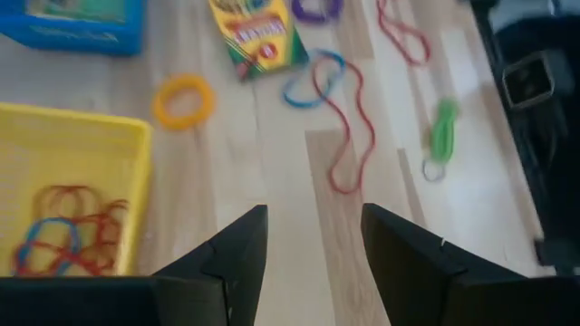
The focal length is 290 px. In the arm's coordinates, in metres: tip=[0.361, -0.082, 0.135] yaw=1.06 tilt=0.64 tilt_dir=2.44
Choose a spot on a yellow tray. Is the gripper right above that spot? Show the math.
Yellow tray: at (65, 148)
Going straight down, the gripper lands at: (280, 235)
Offset right in the picture ≈ -0.172 m
Offset up in the picture ≈ 0.066 m
Picture right, in the arm's axes = (cos(yaw), sin(yaw)) = (cos(1.06), sin(1.06)) = (0.489, 0.872)
Picture up, in the arm's axes = (-sin(yaw), cos(yaw)) = (-0.872, 0.489)
Move = offset right × picture right + offset up × picture up = -0.172 × (0.489, 0.872) + 0.066 × (-0.872, 0.489) = (-0.142, -0.118) m
Target = tip + move = (0.361, -0.082) + (-0.142, -0.118) = (0.219, -0.200) m
Length of the move = √((-0.142)² + (-0.118)²) = 0.185 m
Lined up (within 0.02 m)? 0.185 ≥ 0.02, so no
